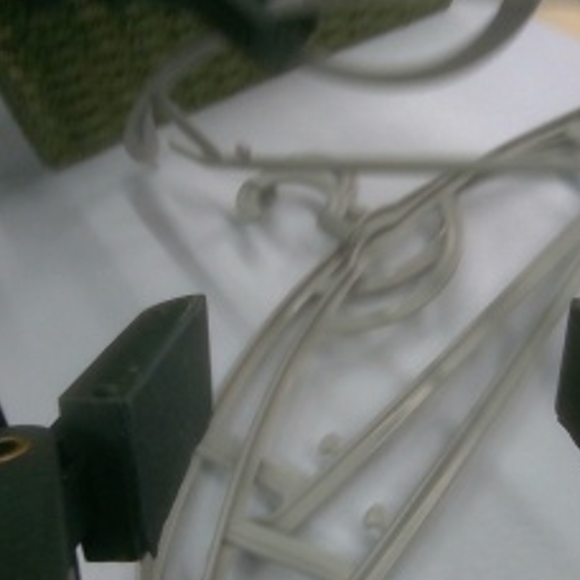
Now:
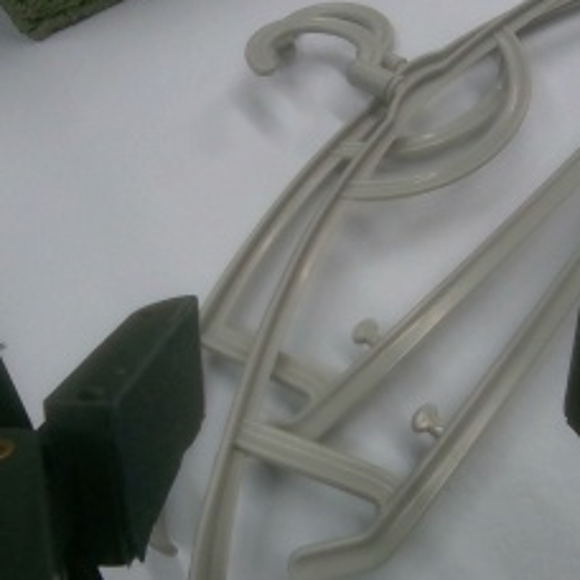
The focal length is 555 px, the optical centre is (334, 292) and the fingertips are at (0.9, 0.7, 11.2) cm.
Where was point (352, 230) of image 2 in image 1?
[321, 356]
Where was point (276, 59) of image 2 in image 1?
[259, 202]
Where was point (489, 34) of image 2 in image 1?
[436, 190]
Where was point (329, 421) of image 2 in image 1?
[300, 517]
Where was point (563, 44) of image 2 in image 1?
[487, 202]
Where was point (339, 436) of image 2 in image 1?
[306, 531]
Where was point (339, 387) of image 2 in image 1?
[310, 488]
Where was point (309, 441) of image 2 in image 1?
[282, 535]
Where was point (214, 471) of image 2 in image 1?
[208, 564]
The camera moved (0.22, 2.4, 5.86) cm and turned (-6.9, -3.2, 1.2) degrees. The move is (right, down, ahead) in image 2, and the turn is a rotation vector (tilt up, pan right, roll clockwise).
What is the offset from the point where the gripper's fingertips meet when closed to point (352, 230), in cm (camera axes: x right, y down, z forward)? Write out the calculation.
In image 1: (321, 356)
Lens distortion: small
Corrected for the turn = (321, 356) rotated by (6.9, 3.2, -1.2) degrees = (353, 289)
Disparity in y = 289 - 230 = 59 px
Pixels from centre = 289 - 292 = -3 px
Depth = (focal length · move down - pixels from centre · move ahead) / disparity = (555 · 2.4 - (-3) · 5.86) / 59 = (1332 - (-17.58)) / 59 = 1349.58 / 59 = 22.9 cm
Right of the camera = (x - centre x) · depth / focal length = (352 - 334) · 22.9 / 555 = 0.7 cm
Down from the camera = (y - centre y) · depth / focal length = (230 - 292) · 22.9 / 555 = -2.6 cm
Offset = (right, down, depth) - fingertips = (0.7, -2.6, 22.9) - (0.9, 0.7, 11.2) = (-0.2, -3.3, 11.7) cm
If I closed now, would that point be between the fingertips? no
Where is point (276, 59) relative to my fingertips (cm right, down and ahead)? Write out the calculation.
In image 1: (259, 202)
Lens distortion: small
Corrected for the turn = (259, 202) rotated by (6.9, 3.2, -1.2) degrees = (286, 134)
Disparity in y = 134 - 59 = 75 px
Pixels from centre = 134 - 292 = -158 px
Depth = (focal length · move down - pixels from centre · move ahead) / disparity = (555 · 2.4 - (-158) · 5.86) / 75 = (1332 - (-925.88)) / 75 = 2257.88 / 75 = 30.1 cm
Right of the camera = (x - centre x) · depth / focal length = (276 - 334) · 30.1 / 555 = -3.1 cm
Down from the camera = (y - centre y) · depth / focal length = (59 - 292) · 30.1 / 555 = -12.6 cm
Offset = (right, down, depth) - fingertips = (-3.1, -12.6, 30.1) - (0.9, 0.7, 11.2) = (-4.0, -13.3, 18.9) cm
If I closed now, would that point be between the fingertips? no
